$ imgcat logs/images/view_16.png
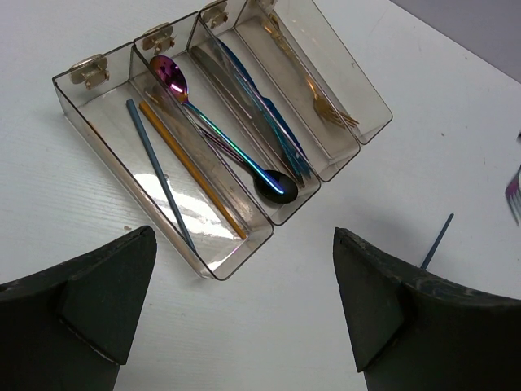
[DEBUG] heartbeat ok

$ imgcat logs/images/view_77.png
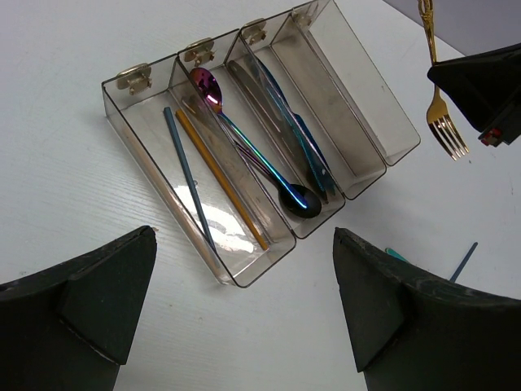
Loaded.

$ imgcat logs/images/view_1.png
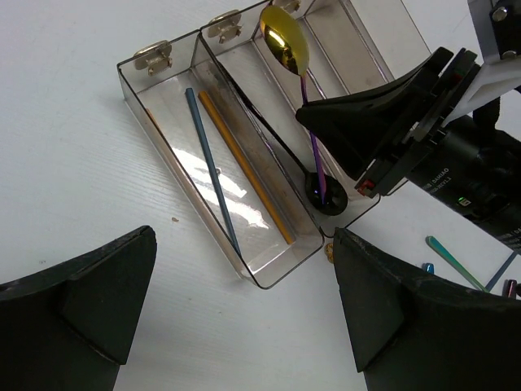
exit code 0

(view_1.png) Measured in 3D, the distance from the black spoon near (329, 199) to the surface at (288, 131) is 3.6 inches.
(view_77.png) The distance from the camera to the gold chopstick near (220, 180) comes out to 14.5 inches.
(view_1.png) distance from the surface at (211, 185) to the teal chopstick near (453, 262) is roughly 13.0 inches
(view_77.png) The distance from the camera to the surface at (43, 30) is 13.1 inches.
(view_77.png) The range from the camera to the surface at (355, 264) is 4.5 inches.
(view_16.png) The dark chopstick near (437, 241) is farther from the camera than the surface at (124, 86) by 5.9 inches.
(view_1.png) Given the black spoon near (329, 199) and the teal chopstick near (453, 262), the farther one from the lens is the teal chopstick.
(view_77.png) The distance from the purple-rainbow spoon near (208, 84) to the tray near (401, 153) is 10.6 inches.
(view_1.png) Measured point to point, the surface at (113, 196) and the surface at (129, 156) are 1.7 inches apart.
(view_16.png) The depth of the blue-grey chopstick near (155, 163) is 13.4 inches.
